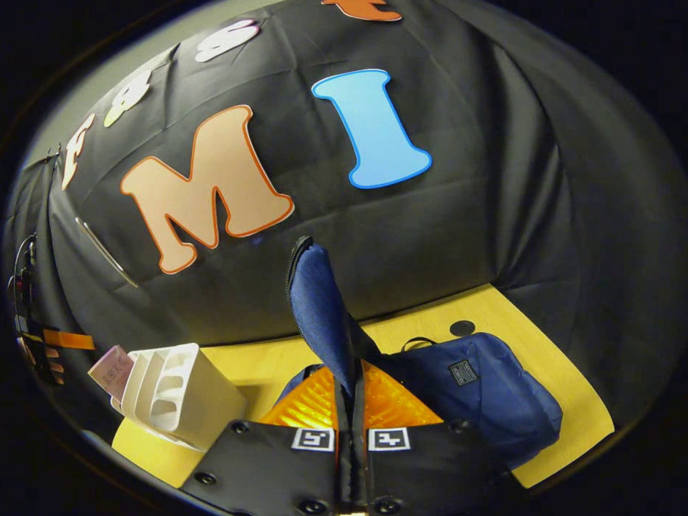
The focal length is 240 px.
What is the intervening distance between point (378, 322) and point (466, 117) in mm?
577

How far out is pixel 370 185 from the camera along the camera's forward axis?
0.41 metres

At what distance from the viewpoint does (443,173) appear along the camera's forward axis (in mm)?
410

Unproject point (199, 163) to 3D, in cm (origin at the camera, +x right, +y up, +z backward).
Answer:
(-28.0, 20.9, -35.7)

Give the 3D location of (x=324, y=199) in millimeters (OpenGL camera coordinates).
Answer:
(-37, 122, -422)

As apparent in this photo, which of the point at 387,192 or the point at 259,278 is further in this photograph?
the point at 259,278

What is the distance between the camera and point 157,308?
1.675 ft

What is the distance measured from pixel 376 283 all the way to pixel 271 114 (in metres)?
0.45

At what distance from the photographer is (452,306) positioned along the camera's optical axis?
52.4cm

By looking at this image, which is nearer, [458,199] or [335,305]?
[335,305]

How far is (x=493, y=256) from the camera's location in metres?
0.51

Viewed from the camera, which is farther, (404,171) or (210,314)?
(210,314)

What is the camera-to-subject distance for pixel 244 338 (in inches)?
22.85

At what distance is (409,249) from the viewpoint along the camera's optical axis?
0.48m

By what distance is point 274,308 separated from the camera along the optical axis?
0.53 meters

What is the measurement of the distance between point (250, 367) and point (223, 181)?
49.1 centimetres

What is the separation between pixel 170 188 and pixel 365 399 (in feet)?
1.70
